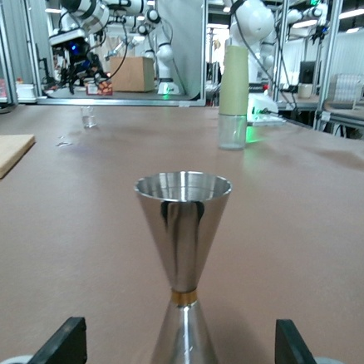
What distance is the jigger at (183, 274) from the camera at? A rough figure will do. -> 17 cm
